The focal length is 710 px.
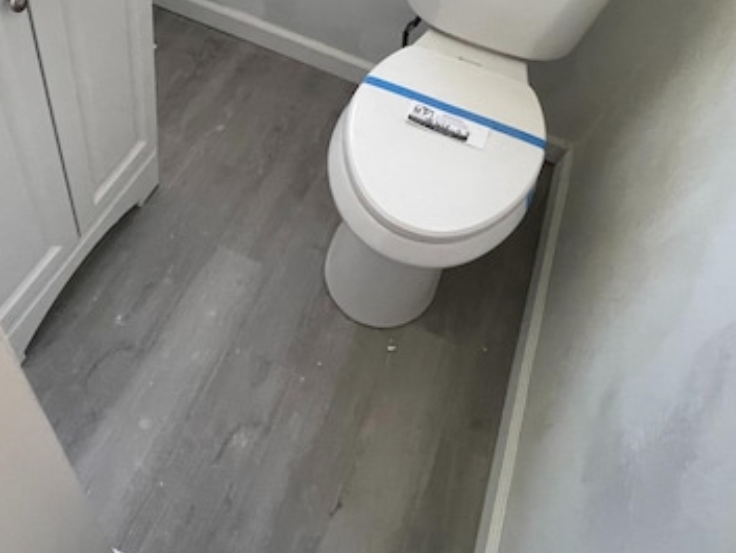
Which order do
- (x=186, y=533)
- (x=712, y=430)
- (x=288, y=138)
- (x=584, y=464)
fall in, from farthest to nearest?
(x=288, y=138)
(x=186, y=533)
(x=584, y=464)
(x=712, y=430)

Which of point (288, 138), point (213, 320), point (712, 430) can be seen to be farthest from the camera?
point (288, 138)

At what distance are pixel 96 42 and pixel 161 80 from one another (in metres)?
0.71

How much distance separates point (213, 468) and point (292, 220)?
575 mm

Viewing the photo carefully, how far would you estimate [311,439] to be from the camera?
1.34 meters

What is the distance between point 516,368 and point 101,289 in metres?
0.84

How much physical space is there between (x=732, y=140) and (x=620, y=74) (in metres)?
0.75

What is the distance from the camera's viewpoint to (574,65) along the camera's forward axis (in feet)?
5.33

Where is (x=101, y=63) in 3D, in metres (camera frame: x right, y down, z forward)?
(-0.45, -0.36, 1.13)

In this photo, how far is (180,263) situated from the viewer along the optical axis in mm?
1484

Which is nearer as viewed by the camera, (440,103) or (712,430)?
(712,430)

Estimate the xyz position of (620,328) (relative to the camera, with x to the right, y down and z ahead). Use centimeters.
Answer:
(33, 6, 102)

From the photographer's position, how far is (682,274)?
0.89 meters

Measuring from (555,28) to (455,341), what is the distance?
0.64m

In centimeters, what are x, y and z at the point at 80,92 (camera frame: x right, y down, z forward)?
(-48, -30, 111)

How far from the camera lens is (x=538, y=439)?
120 centimetres

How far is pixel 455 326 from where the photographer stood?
1.53 m

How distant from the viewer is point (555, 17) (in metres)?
1.31

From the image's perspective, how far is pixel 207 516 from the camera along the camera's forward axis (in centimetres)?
123

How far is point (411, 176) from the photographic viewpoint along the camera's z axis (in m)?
1.17

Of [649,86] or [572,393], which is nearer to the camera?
[572,393]

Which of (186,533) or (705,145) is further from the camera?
(186,533)

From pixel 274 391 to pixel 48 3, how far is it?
792 mm
